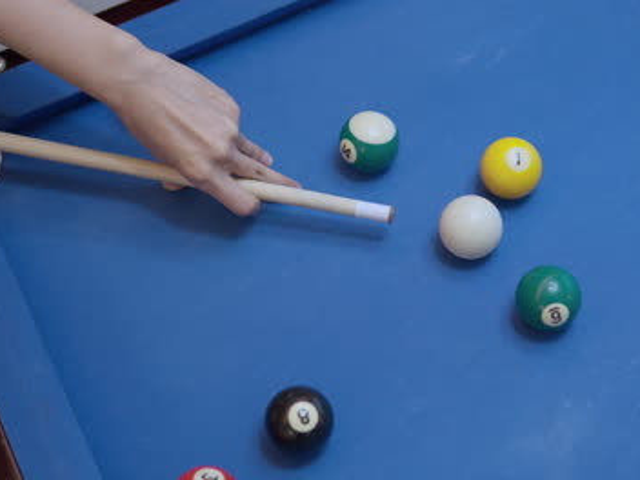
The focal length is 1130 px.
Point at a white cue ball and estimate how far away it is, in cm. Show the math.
Location: (471, 228)
Endpoints: (470, 259), (471, 195)
Span in pixels = √((471 - 470)² + (259 - 195)²) = 64 px
Physical span ≈ 5.7 cm
Depth = focal length × physical span / span in pixels = 1130 × 5.7 / 64 = 100.6 cm
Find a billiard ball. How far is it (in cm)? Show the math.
Location: (511, 168)
Endpoints: (500, 197), (520, 139)
Span in pixels = √((520 - 500)² + (197 - 139)²) = 61 px
Physical span ≈ 5.7 cm
Depth = focal length × physical span / span in pixels = 1130 × 5.7 / 61 = 105.6 cm
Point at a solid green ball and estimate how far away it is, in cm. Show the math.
Location: (548, 299)
Endpoints: (520, 315), (577, 282)
Span in pixels = √((577 - 520)² + (315 - 282)²) = 66 px
Physical span ≈ 5.7 cm
Depth = focal length × physical span / span in pixels = 1130 × 5.7 / 66 = 97.6 cm
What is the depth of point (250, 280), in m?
1.033
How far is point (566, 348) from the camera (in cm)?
100.8
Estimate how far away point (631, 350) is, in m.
1.004
